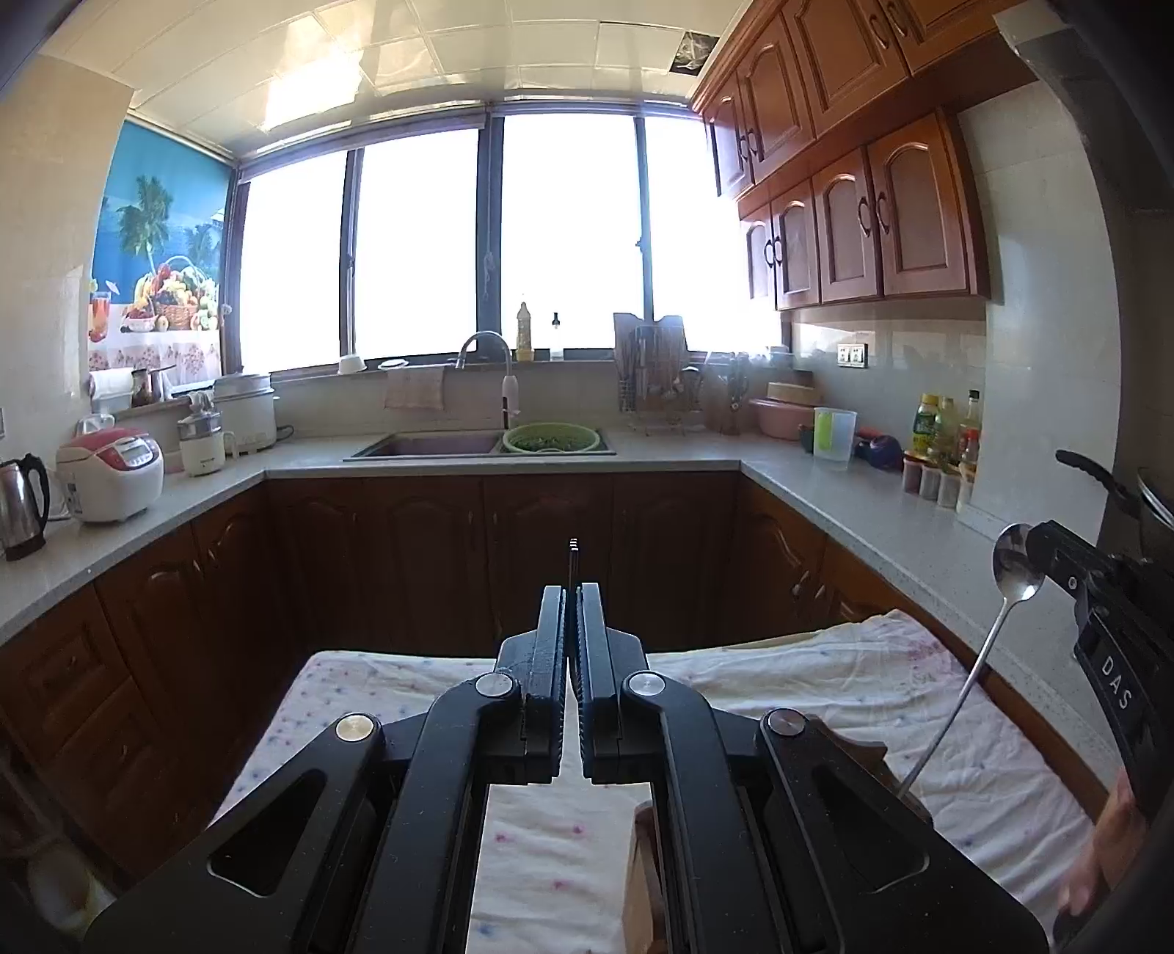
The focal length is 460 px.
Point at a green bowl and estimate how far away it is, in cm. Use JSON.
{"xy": [555, 439], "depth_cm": 139.9}
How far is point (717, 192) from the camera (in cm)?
145.7
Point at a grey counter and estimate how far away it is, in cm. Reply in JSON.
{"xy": [881, 514], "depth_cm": 73.2}
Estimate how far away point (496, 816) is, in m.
0.279
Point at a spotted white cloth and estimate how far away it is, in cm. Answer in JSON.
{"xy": [844, 683], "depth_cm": 39.0}
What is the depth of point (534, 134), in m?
1.567
